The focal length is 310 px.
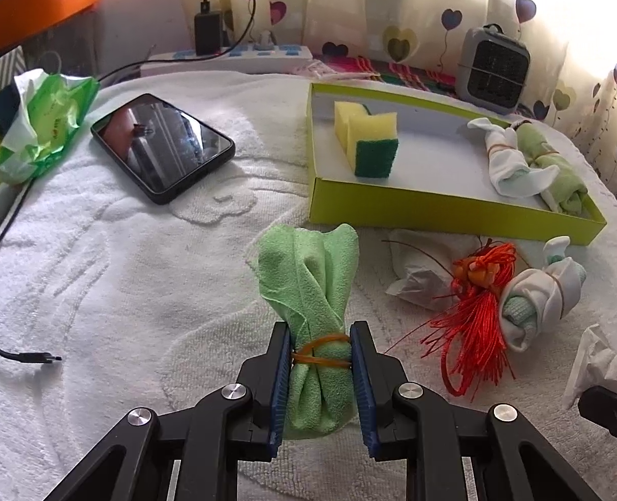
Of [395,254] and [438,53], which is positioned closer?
[395,254]

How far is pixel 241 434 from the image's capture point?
67 mm

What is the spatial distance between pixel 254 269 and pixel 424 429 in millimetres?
129

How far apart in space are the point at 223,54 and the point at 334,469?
18.11 inches

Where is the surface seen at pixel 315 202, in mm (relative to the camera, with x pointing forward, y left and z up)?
(178, -4, 27)

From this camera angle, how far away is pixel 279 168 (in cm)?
23.4

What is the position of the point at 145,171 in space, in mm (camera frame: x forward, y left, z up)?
(204, 120, 58)

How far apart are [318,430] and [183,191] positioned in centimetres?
17.5

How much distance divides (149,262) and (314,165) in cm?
11.3

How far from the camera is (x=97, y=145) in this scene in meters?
0.239

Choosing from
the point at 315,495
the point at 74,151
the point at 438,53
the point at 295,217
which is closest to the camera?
the point at 315,495

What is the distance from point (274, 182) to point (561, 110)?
0.737 meters

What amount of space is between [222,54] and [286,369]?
1.374 ft

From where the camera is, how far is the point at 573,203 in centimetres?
21.3

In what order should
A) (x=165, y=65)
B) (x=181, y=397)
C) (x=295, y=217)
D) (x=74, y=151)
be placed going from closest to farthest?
1. (x=181, y=397)
2. (x=295, y=217)
3. (x=74, y=151)
4. (x=165, y=65)

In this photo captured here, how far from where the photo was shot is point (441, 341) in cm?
15.3

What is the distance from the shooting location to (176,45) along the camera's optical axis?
16.74 inches

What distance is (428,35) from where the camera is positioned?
1.413ft

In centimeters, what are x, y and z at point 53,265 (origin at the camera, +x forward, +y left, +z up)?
(15.6, 16.9, -1.0)

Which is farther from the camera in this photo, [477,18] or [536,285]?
[477,18]

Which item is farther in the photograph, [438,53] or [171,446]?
[438,53]

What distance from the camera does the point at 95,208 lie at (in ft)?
0.622

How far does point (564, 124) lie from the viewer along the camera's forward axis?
1.737 ft
